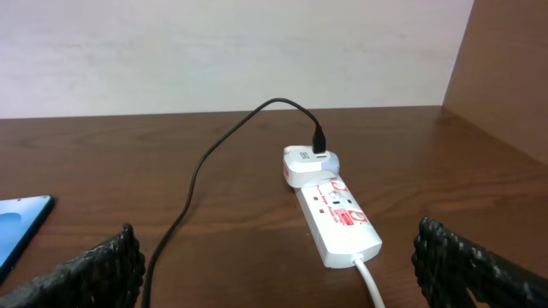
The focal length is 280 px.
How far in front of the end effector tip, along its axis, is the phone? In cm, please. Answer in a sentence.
Measured along the approach axis, the fingertips are short of the phone by 19.3 centimetres.
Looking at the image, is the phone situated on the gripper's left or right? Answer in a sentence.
The lateral correction needed for the phone is to the left.
